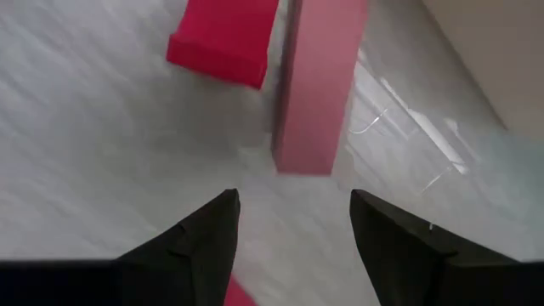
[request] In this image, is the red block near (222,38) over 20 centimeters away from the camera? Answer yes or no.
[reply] no
